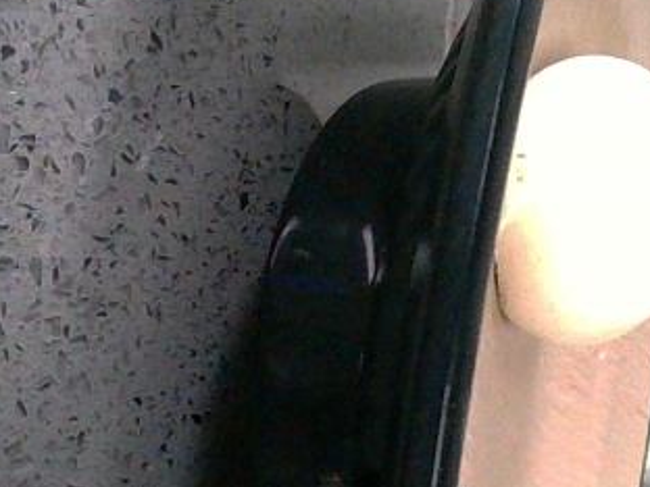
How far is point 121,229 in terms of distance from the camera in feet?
0.40

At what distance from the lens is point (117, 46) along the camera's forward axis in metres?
0.12

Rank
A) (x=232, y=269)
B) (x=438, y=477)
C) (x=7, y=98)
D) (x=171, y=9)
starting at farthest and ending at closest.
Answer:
(x=232, y=269) > (x=171, y=9) > (x=7, y=98) > (x=438, y=477)

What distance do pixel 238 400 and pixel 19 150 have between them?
7.4 cm

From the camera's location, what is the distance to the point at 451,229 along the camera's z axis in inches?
2.79

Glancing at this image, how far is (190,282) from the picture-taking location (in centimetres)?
14.0

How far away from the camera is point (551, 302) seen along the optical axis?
0.17m

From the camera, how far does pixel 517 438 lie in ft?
0.67

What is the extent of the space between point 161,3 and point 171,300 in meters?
0.05

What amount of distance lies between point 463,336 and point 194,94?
81 millimetres

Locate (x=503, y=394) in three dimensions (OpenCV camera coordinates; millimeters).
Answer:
(41, 35, 193)

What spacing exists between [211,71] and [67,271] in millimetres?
47

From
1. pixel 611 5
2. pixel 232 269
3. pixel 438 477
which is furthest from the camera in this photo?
pixel 611 5

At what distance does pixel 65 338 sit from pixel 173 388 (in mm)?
30

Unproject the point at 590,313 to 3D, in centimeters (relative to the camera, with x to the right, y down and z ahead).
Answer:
(5.4, 1.5, 17.1)

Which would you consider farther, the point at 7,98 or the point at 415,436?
the point at 7,98

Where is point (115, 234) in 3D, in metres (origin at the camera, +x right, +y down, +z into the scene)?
(-0.031, -0.001, 0.121)

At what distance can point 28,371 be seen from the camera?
0.11 m

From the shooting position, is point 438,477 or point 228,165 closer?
point 438,477

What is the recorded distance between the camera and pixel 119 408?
125 mm

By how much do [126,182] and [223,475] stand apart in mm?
64

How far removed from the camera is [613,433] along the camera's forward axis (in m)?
0.26

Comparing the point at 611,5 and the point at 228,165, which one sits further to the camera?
the point at 611,5
